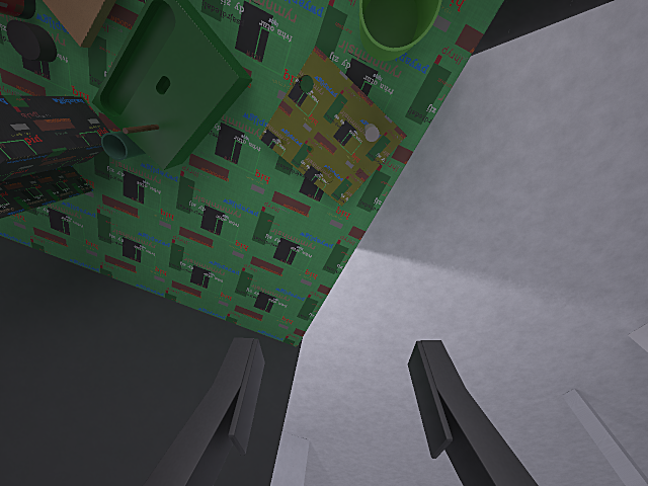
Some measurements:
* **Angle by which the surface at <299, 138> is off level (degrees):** 0
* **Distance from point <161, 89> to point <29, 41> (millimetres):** 207
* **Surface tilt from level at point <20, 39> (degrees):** 0
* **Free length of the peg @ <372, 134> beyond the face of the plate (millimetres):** 56
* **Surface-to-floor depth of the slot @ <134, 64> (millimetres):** 15
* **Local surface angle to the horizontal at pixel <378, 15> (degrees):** 0
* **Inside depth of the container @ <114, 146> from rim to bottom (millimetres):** 45
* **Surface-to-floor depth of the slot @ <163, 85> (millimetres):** 14
